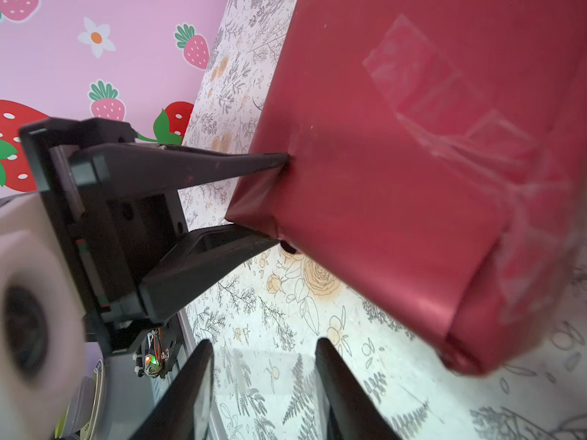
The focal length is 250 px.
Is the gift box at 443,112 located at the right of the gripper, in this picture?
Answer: yep
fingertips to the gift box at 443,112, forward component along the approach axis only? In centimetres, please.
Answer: around 1.1 cm
